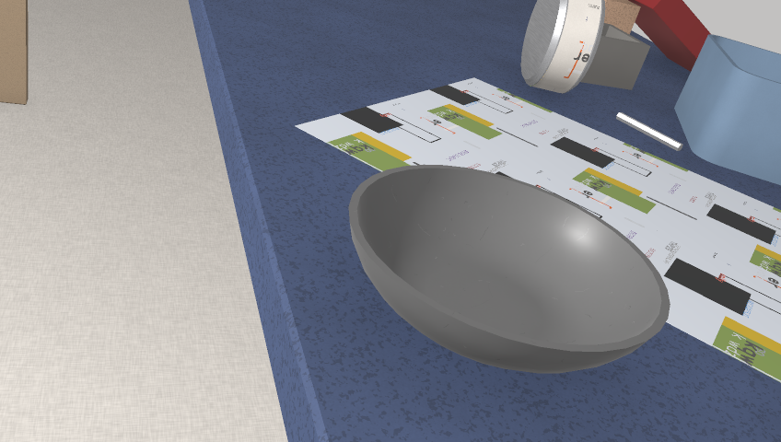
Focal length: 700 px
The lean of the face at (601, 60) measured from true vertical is 0 degrees.
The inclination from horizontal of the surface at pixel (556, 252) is 48 degrees.
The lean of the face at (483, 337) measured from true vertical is 19 degrees.
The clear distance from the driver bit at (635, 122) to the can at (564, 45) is 3.8 centimeters.
